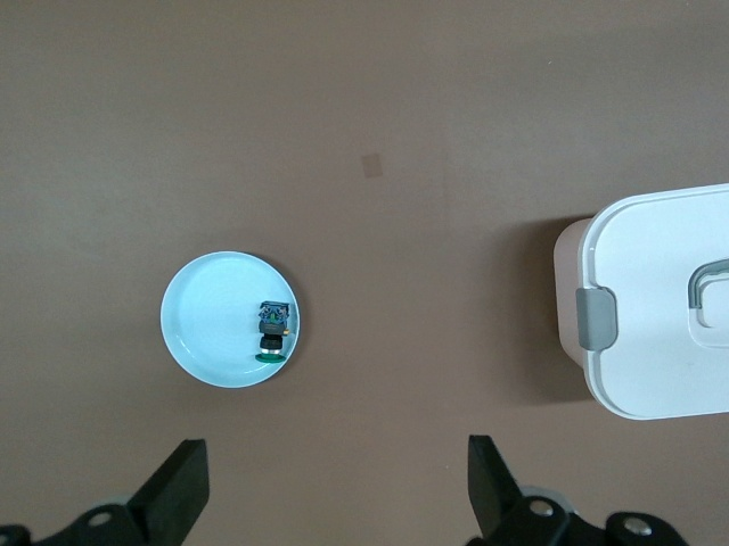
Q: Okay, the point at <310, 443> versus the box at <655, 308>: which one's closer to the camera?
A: The box at <655, 308>.
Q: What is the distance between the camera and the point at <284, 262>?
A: 593 millimeters.
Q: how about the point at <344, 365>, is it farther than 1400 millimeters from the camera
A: No.
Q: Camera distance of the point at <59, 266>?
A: 594 millimeters.
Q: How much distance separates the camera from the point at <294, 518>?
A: 631 millimeters.
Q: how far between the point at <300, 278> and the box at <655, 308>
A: 413 millimeters.
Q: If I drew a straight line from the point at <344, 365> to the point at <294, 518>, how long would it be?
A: 238 millimeters.
